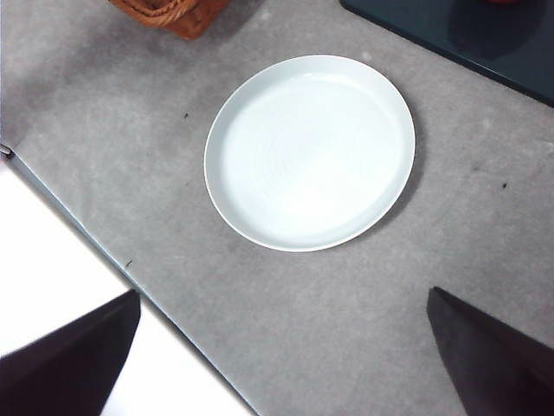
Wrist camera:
Which do the jaws come closer to, the plate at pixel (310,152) or the tray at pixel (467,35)?
Answer:
plate
